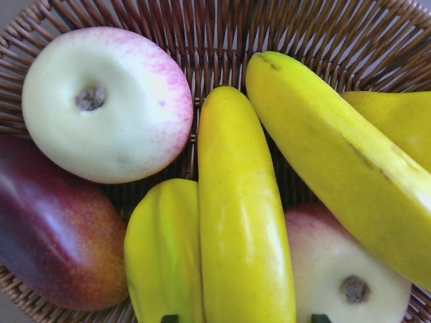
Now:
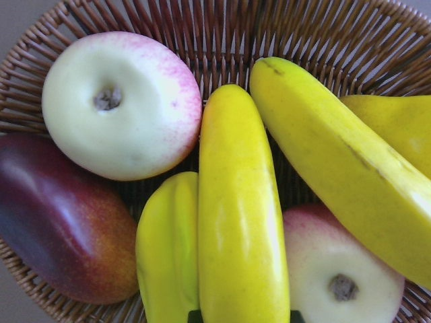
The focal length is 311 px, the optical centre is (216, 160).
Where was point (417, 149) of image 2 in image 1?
[418, 148]
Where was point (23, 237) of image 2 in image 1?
[5, 245]
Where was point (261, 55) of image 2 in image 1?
[255, 50]
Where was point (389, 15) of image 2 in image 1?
[388, 8]
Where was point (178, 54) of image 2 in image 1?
[167, 50]
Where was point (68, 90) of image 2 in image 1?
[48, 89]
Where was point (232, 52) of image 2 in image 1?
[225, 47]
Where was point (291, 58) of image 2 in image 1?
[287, 54]
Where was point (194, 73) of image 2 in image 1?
[185, 69]
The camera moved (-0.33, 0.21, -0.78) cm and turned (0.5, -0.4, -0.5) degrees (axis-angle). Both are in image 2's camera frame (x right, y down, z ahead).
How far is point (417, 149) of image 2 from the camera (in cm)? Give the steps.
Match in image 1: (418, 148)
Lens distortion: small
With the camera's turn undone = (418, 148) rotated by (-0.5, 0.4, 0.5) degrees = (421, 152)
Parallax in x = 421 - 417 = 4 px, too small to triangulate
Estimated depth ~ 15.0 cm
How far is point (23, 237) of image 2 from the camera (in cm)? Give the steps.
Match in image 1: (5, 245)
Lens distortion: small
With the camera's turn undone = (5, 245) rotated by (-0.5, 0.4, 0.5) degrees = (7, 246)
Parallax in x = 7 - 23 = -16 px
Pixels from centre = 7 - 216 = -209 px
Depth = (focal length * move right - pixels from centre * move ahead) / parallax = (311 * (-0.33) - (-209) * (-0.78)) / (-16) = (-102.63 - 163.02) / (-16) = -265.65 / (-16) = 16.6 cm
